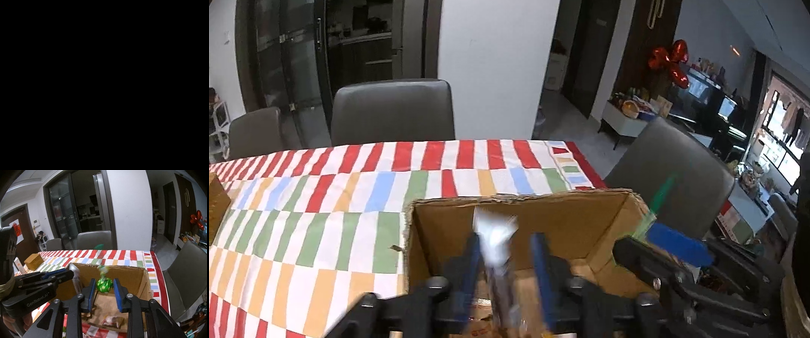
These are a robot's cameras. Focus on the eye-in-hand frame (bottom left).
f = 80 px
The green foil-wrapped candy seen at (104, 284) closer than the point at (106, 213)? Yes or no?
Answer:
yes
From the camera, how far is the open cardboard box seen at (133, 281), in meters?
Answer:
Approximately 0.214 meters.
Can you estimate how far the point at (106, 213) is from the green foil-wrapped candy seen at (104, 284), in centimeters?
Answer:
Roughly 138.5 centimeters in a straight line.
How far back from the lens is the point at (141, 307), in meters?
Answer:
About 0.061 meters from the camera.
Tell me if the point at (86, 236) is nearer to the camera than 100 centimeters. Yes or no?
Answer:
yes
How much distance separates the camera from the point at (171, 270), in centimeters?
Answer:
Roughly 51.3 centimeters from the viewpoint.
